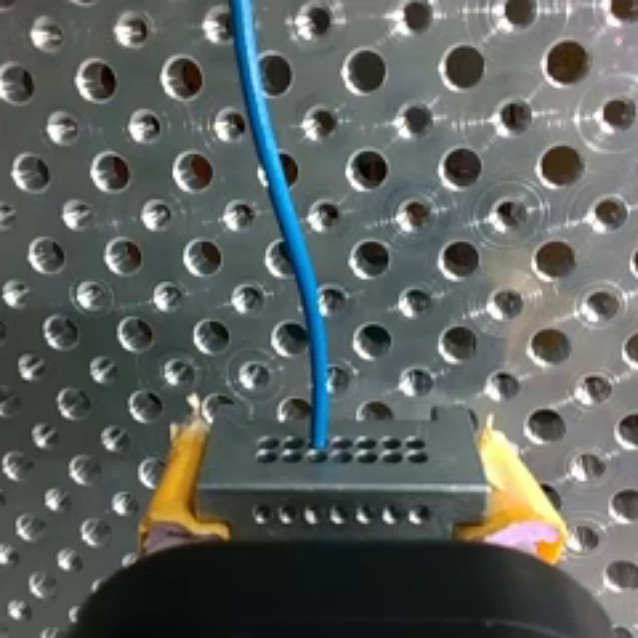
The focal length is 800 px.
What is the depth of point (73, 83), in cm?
18.0
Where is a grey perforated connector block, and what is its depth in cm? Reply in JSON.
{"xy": [392, 485], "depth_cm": 11.8}
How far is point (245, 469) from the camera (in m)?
0.12
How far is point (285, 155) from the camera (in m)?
0.18
